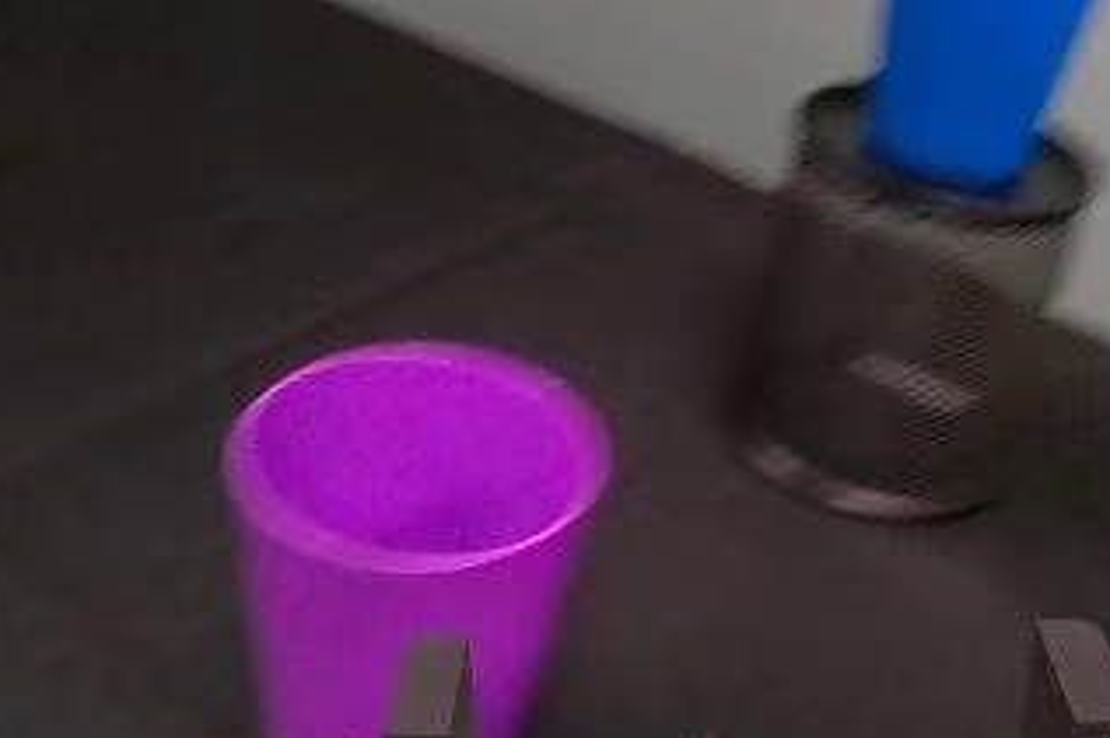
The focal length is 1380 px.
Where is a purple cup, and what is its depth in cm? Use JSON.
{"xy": [414, 484], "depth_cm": 27.4}
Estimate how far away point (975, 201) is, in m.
0.35
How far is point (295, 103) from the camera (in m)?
0.56
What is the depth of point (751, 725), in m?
0.31
